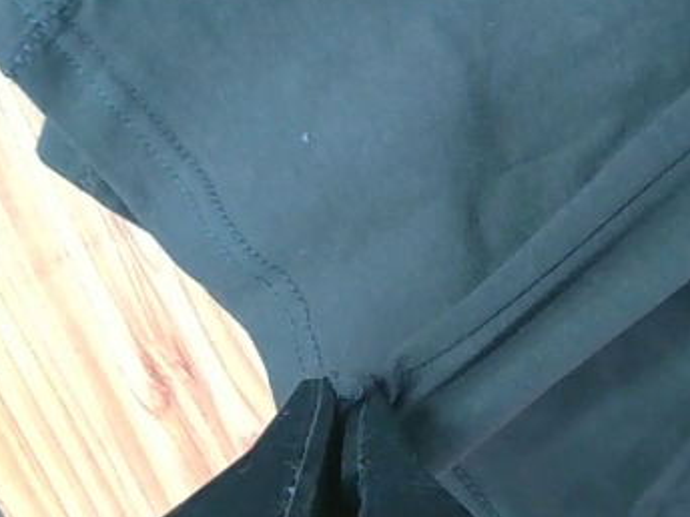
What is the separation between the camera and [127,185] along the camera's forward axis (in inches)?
8.17

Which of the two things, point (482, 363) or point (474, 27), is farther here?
point (474, 27)

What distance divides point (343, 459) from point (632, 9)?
0.375 ft

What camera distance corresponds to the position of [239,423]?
0.673 feet

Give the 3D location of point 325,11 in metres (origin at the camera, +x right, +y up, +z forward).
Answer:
(-0.004, 0.054, 0.193)

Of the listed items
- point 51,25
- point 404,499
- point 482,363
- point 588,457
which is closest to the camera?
point 404,499

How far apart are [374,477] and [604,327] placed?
0.075 meters

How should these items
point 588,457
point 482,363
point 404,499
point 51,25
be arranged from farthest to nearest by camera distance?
point 51,25 → point 588,457 → point 482,363 → point 404,499

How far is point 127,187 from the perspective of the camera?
0.208 m

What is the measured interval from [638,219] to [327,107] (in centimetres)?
7.2

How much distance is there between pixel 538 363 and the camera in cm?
15.6

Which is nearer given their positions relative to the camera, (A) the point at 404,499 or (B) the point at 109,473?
(A) the point at 404,499

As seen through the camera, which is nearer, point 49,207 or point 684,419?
point 684,419

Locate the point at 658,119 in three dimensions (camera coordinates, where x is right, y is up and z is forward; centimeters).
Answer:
(6.1, 2.7, 16.6)

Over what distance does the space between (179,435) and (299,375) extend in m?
0.036

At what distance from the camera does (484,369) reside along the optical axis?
0.514 ft

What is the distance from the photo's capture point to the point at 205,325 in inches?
8.14

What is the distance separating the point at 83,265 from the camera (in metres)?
0.215

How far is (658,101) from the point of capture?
175 millimetres

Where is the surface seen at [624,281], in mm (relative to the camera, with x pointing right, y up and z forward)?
(52, -4, 158)

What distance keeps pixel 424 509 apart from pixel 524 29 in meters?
0.121

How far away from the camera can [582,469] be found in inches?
7.11

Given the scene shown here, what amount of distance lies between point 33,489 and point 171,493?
0.039m
